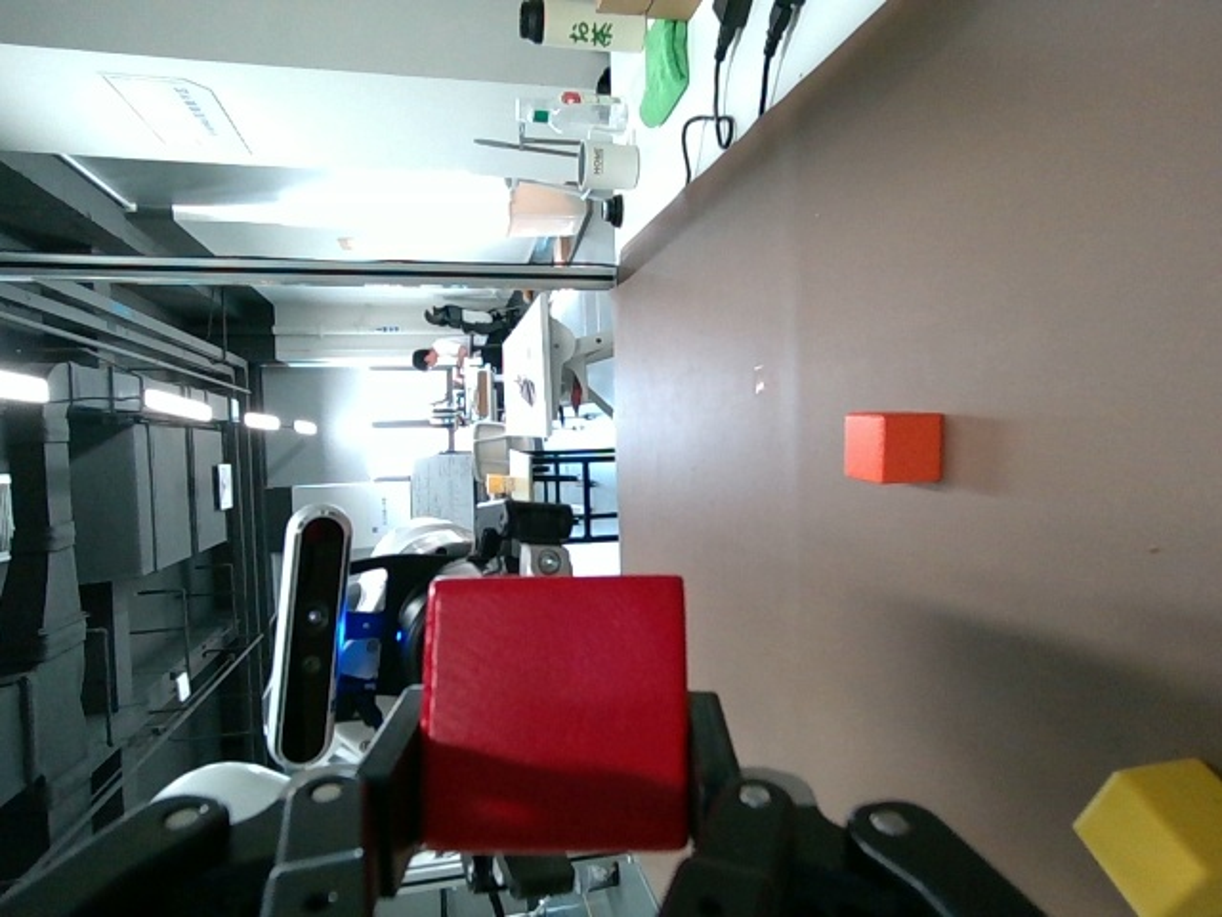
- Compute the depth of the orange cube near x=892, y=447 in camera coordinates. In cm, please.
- about 52.3 cm
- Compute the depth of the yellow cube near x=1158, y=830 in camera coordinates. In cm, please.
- about 31.6 cm
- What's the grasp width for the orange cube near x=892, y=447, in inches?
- about 2.8 in
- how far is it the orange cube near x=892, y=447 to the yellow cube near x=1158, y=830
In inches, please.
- about 10.6 in
